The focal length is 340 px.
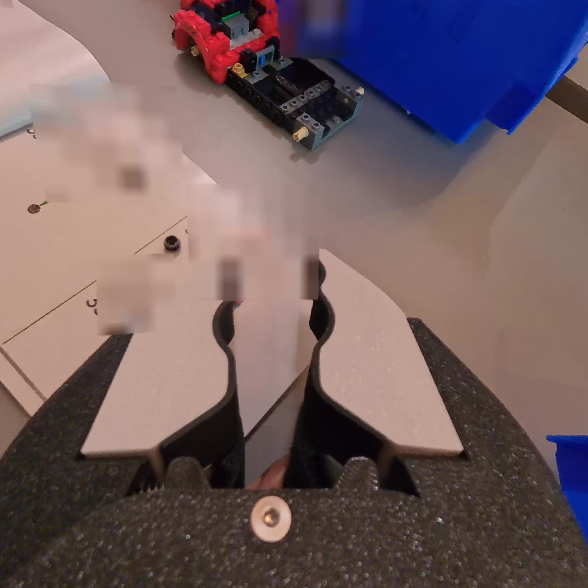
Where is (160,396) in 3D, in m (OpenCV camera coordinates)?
(-0.029, 0.022, 0.072)

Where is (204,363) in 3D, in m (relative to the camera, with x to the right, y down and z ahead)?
(-0.021, 0.016, 0.080)

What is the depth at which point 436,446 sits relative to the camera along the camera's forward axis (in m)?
0.07

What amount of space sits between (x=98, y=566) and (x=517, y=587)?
54mm

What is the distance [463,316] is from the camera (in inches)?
7.32

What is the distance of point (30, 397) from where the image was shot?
0.410 ft

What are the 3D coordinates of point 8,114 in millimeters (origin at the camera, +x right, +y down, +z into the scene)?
(-143, -90, 159)

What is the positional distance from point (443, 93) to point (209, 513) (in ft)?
0.80

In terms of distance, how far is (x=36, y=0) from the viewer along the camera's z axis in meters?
0.20

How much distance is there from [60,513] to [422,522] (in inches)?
2.18

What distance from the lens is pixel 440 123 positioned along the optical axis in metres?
0.23

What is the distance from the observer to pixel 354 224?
0.634 feet

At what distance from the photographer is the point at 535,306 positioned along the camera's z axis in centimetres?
19.9

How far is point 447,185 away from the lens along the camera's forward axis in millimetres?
222

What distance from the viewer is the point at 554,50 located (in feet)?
0.53

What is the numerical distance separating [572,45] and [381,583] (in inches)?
8.59
